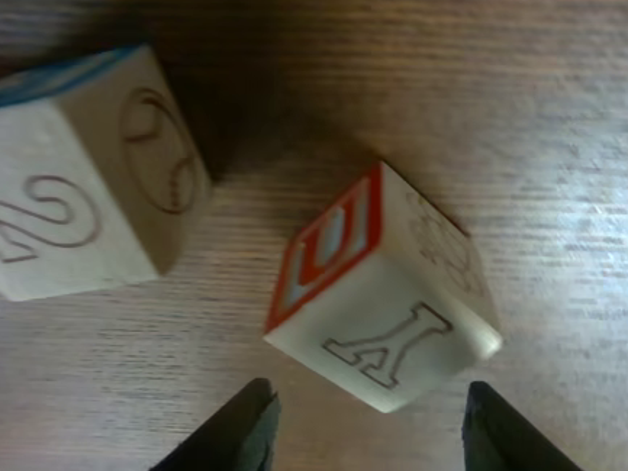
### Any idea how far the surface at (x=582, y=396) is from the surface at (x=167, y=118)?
130 millimeters

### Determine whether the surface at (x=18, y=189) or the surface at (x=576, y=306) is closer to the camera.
the surface at (x=18, y=189)

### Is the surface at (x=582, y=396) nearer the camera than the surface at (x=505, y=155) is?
no

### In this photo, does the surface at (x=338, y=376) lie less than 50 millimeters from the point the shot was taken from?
no

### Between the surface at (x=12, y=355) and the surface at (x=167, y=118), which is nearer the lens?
the surface at (x=167, y=118)

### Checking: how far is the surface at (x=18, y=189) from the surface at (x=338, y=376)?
57 millimeters

